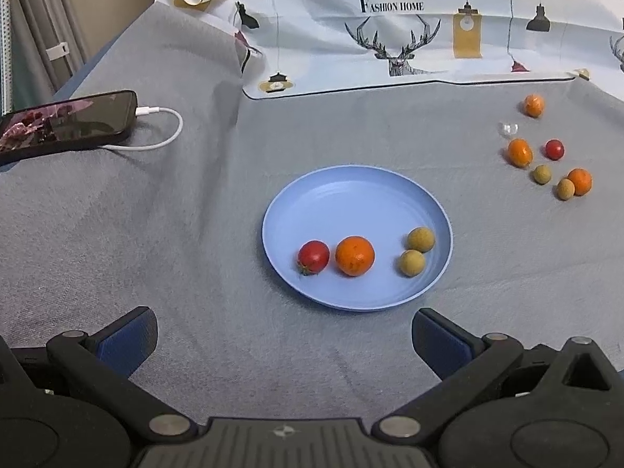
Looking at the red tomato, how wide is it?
Approximately 0.036 meters.

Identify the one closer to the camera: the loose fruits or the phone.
The phone is in front.

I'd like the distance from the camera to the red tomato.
Roughly 0.385 meters from the viewpoint.

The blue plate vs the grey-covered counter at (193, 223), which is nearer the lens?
That would be the grey-covered counter.

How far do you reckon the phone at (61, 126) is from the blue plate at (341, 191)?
0.319 meters or so.

